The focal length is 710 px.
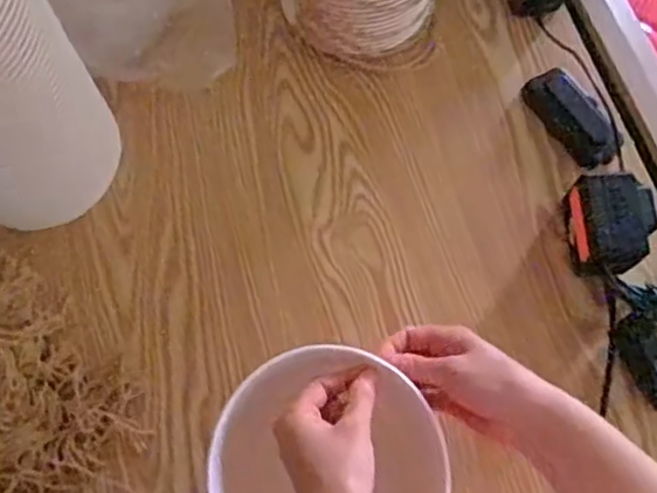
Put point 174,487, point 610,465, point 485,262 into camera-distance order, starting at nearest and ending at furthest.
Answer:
point 610,465 < point 174,487 < point 485,262

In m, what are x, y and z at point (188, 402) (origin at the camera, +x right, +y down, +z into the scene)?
(-0.122, 0.132, 0.621)

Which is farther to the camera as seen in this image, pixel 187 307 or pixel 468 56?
pixel 468 56

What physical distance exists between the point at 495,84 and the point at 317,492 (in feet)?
1.465

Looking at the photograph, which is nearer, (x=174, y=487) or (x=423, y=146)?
(x=174, y=487)

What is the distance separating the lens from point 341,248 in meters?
0.666

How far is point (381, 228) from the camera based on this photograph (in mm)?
674

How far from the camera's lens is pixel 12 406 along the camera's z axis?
22.70 inches

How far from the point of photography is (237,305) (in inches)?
25.52

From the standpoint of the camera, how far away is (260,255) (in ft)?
2.178

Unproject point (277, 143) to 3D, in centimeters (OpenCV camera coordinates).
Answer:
(-5.1, -10.5, 69.9)

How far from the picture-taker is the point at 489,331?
2.119 ft

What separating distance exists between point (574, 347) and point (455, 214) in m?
0.156

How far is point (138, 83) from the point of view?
2.303 ft

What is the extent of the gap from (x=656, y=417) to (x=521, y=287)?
0.147 meters

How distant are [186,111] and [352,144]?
0.569 ft

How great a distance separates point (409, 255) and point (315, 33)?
255 millimetres

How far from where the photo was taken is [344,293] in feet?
2.143

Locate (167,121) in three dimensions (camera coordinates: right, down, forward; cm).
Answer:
(-16.4, -12.9, 70.5)

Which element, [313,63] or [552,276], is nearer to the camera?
[552,276]

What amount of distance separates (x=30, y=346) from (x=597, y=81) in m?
0.587

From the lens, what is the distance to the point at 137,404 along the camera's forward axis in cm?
61.2

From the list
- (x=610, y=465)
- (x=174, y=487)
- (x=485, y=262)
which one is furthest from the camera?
(x=485, y=262)
